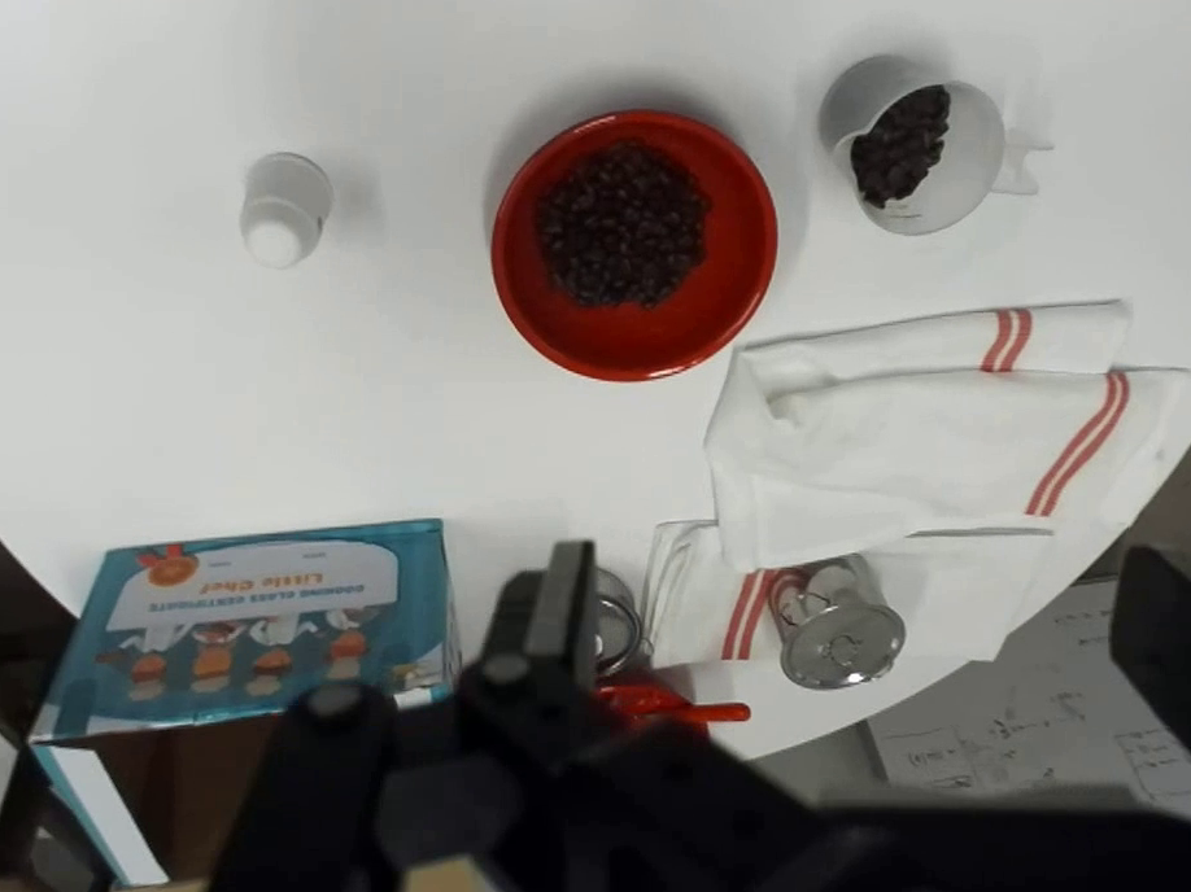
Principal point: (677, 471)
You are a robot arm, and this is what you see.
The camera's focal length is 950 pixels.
Hey, could you tell me where the white bottle sits relative to the gripper camera? Give me x, y, z in millimeters, with the axes defined as x right, y down, z forward.
(-200, -146, 497)
